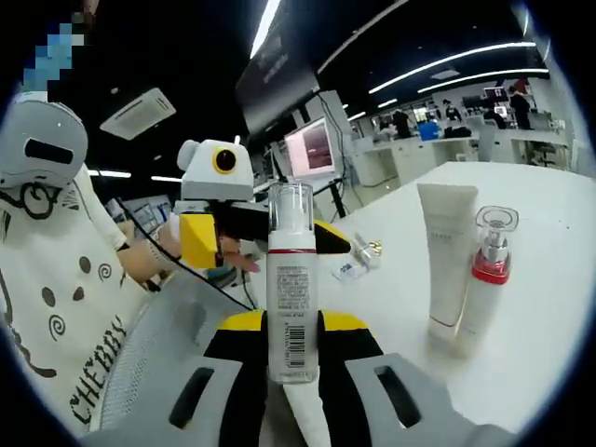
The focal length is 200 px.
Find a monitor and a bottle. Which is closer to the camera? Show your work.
Monitor: at (309, 143), depth ≈ 78.9 cm
Bottle: at (292, 261), depth ≈ 10.4 cm
Depths: 10.4 < 78.9
Answer: bottle
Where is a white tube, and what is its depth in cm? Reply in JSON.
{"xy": [448, 205], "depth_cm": 12.4}
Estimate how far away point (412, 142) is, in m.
2.240
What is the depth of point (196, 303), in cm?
26.7
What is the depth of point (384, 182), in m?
3.530
